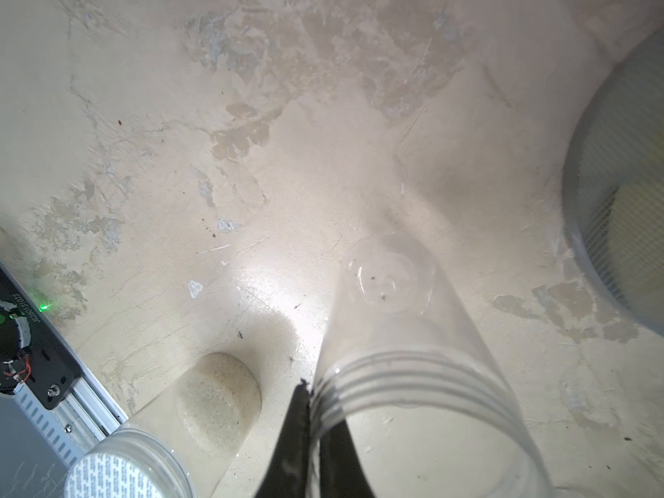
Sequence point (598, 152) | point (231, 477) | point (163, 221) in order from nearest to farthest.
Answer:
point (598, 152)
point (163, 221)
point (231, 477)

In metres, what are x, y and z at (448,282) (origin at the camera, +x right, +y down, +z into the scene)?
(0.091, 0.025, 0.228)

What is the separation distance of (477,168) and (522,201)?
39 millimetres

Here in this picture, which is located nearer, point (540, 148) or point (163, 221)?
point (540, 148)

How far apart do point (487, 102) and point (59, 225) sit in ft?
1.423

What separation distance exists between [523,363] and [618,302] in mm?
71

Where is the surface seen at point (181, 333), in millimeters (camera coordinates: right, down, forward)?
(-157, 82, 282)

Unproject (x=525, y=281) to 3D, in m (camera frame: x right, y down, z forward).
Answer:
(0.145, 0.023, 0.222)

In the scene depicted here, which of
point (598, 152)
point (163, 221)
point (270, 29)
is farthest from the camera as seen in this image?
point (163, 221)

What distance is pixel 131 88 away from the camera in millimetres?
258

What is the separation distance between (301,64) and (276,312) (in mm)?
203

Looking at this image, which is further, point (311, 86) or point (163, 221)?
point (163, 221)

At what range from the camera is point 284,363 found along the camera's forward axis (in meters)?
0.266

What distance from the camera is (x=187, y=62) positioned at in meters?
0.246

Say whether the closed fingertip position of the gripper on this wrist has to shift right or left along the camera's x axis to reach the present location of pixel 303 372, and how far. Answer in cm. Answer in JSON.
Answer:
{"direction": "left", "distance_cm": 2.1}

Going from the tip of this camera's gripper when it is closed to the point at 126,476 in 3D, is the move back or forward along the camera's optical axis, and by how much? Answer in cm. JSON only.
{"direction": "forward", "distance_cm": 6.2}

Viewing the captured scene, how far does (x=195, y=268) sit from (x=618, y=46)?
14.19 inches

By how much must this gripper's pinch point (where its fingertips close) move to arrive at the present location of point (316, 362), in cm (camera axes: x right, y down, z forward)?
(-0.9, 4.8, 16.5)

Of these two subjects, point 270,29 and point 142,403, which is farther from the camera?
point 142,403

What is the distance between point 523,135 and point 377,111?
0.346ft

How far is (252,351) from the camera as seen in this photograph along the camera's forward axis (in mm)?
271

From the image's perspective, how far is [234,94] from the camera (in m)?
0.242

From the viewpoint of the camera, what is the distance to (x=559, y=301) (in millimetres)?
220

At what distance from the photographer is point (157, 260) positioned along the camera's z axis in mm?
276

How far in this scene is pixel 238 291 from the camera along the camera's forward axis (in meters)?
0.265

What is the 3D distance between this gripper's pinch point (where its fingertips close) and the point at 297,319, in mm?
165

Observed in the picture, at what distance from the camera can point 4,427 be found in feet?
1.137
